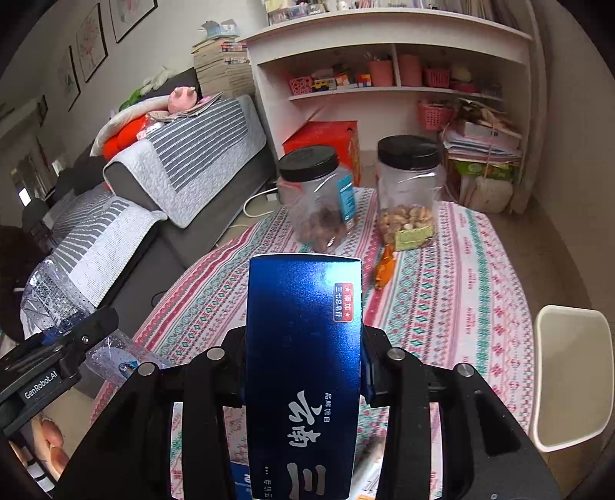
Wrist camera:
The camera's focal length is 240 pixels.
**Estimate the distance between the camera and pixel (297, 441). (in inches) Use a full sentence.**
In camera coordinates, pixel (297, 441) has a depth of 2.6 in.

**From this vantage point, how far off is pixel (232, 224)? (in inches) Use a full sentence.**
Pixel (232, 224) has a depth from the camera of 40.3 in.

**Give me the range from the camera to pixel (231, 410). (in inches) Use a full sentence.**
The range from the camera to pixel (231, 410) is 9.3 in.

**I want to know how far pixel (443, 242) is from pixel (232, 224). (in inches) Use a full sentence.**
The segment joining pixel (443, 242) and pixel (232, 224) has a length of 34.7 in.

